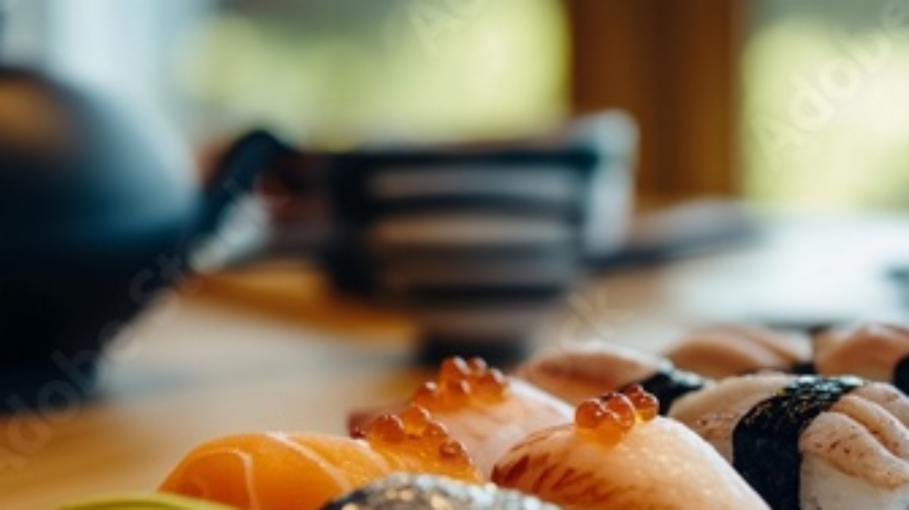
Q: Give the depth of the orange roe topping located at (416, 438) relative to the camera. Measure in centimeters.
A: It's about 48.0 cm away.
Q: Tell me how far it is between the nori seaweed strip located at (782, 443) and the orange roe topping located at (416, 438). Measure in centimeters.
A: About 6.9 cm apart.
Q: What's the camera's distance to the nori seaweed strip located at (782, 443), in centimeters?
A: 49.8 cm.
